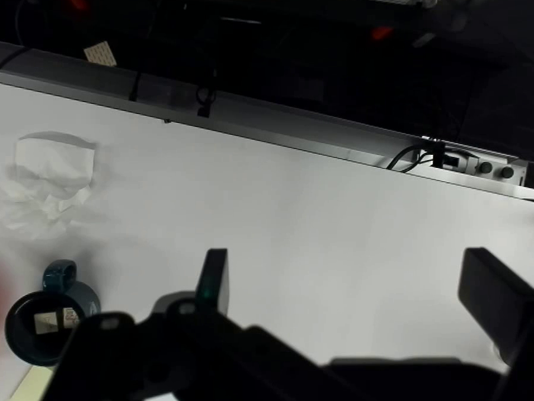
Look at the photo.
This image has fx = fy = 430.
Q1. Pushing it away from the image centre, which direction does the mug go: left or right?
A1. left

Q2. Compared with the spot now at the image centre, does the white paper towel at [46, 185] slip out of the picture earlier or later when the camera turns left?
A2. later

